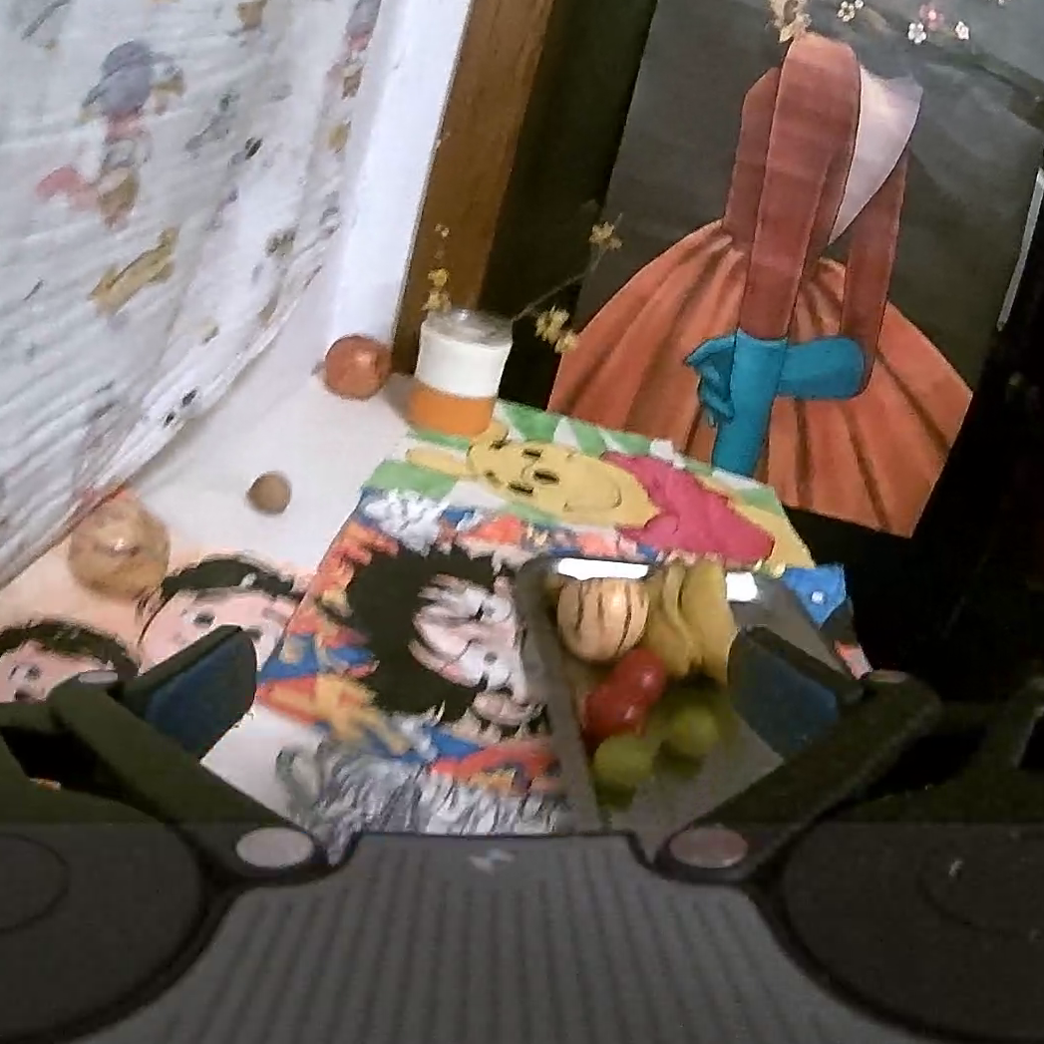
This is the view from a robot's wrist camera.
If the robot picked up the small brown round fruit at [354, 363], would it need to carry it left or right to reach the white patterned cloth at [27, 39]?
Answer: left
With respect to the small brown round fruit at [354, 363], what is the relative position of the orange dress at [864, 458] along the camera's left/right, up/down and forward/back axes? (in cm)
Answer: right 65.5, down 9.1, forward 26.9
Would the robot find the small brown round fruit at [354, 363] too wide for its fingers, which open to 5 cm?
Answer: Yes
